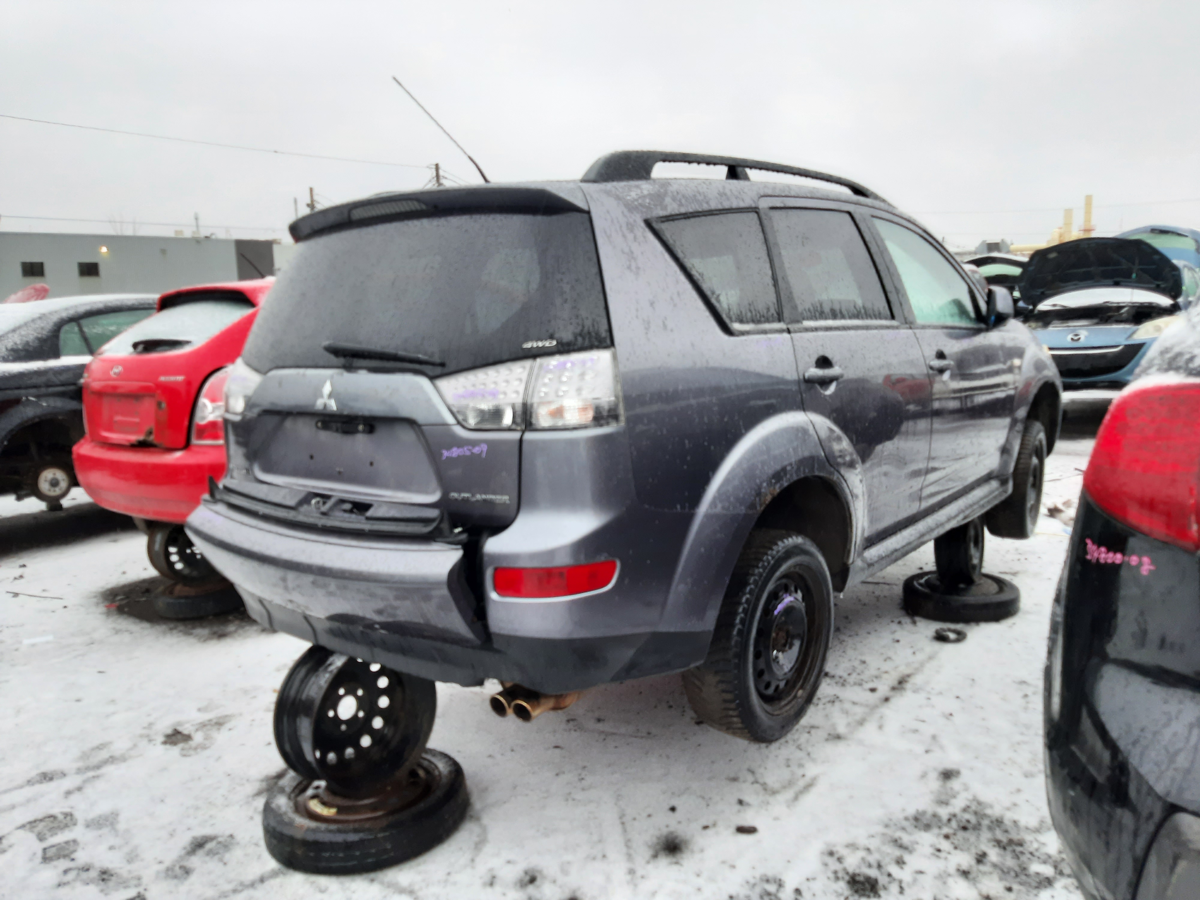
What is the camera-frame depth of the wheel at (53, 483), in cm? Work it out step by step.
Edges: (53, 462), (53, 510)
Physical span across the line of sight ≈ 32.0 cm
Span in the image = 510 − 462 = 48 px
Focal length ≈ 900 px
Depth = focal length × physical span ÷ span in the image = 900 × 32.0 ÷ 48 = 600.0 cm
